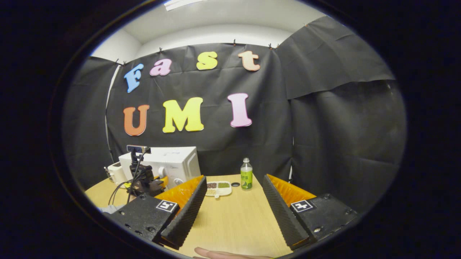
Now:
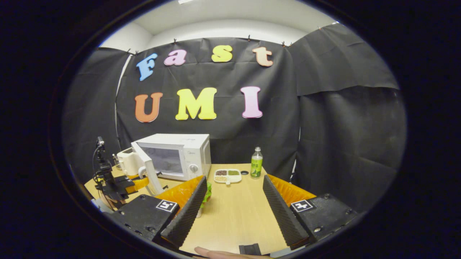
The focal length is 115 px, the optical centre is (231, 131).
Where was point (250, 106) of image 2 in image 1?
[238, 114]
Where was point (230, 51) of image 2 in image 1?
[215, 58]
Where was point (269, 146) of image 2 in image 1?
[261, 155]
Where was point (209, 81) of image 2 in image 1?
[195, 91]
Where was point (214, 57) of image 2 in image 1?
[199, 65]
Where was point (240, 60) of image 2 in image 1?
[226, 66]
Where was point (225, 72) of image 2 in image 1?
[211, 79]
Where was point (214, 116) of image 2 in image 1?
[201, 127]
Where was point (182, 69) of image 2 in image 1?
[167, 79]
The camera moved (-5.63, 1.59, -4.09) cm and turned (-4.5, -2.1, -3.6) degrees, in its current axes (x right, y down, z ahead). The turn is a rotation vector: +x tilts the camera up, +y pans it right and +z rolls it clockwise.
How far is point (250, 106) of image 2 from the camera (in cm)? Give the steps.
Same point in image 1: (238, 114)
Lens distortion: too large to triangulate
Depth ≈ 88.7 cm
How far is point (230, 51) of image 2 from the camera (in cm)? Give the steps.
Same point in image 1: (215, 58)
Lens distortion: too large to triangulate
Depth ≈ 83.4 cm
